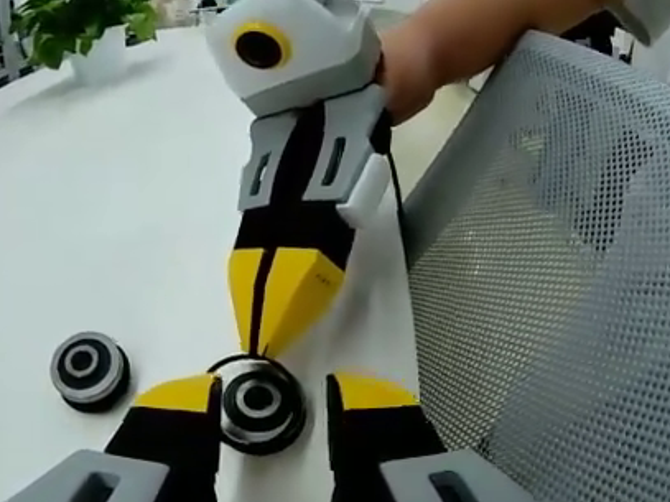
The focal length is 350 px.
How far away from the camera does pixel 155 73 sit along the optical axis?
0.636m

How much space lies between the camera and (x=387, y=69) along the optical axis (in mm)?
190

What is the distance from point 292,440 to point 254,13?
0.189 metres

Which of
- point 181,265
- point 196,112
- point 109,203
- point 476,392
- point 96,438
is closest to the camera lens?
point 96,438

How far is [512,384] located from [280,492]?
12.6 cm

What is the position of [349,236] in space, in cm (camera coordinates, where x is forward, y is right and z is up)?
(15.2, 0.6, 0.6)

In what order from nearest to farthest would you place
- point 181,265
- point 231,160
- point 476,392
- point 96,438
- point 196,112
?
point 96,438
point 476,392
point 181,265
point 231,160
point 196,112

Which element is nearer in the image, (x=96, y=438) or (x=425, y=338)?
(x=96, y=438)

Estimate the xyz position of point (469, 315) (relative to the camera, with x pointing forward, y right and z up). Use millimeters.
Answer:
(207, 86, -41)

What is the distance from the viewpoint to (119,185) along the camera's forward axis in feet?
0.929

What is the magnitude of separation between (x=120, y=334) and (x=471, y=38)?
1.006 feet

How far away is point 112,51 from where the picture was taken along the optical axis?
0.576m

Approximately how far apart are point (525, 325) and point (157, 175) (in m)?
0.327

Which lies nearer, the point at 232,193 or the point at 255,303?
the point at 255,303

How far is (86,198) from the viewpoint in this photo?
0.262 metres

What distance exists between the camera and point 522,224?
0.639ft

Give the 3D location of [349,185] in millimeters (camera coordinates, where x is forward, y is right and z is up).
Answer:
(141, 6, 27)

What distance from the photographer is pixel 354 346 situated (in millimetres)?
192

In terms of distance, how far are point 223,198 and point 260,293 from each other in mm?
165

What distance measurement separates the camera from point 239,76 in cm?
15.3

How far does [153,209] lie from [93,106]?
1.287 ft

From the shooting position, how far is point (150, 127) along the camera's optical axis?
15.39 inches

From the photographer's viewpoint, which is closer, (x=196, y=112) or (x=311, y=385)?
(x=311, y=385)
